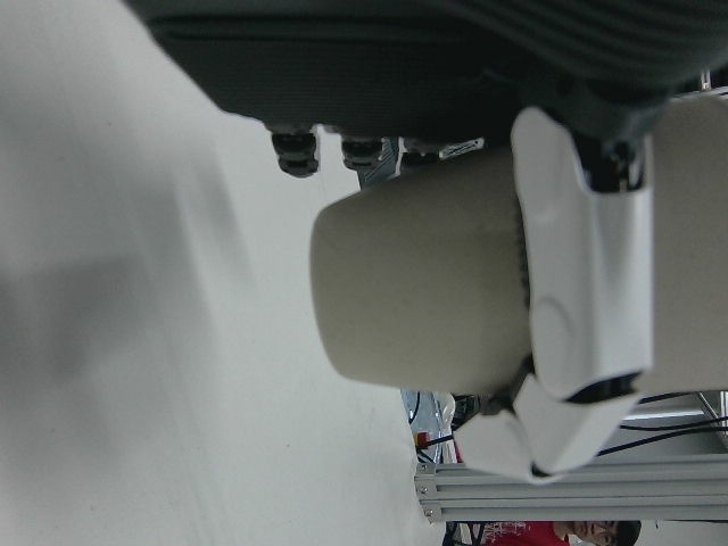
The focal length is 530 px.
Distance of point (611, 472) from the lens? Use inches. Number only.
23
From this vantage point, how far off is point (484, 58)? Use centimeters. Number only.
8
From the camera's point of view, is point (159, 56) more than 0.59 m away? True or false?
false
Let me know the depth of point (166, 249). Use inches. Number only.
10
